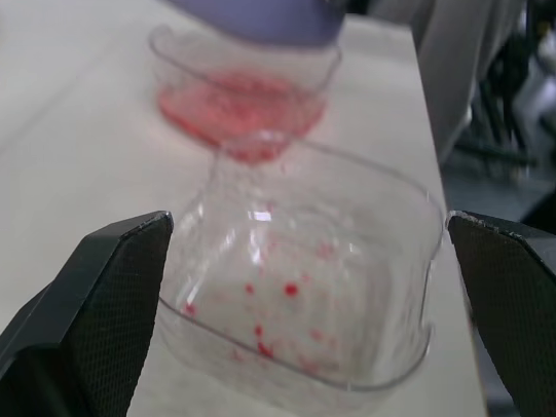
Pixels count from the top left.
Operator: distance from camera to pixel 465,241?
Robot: 9.5cm
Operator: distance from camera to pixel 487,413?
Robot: 22.5cm
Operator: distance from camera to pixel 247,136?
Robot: 36.6cm
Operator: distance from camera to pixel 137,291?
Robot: 7.7cm
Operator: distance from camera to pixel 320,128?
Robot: 39.2cm
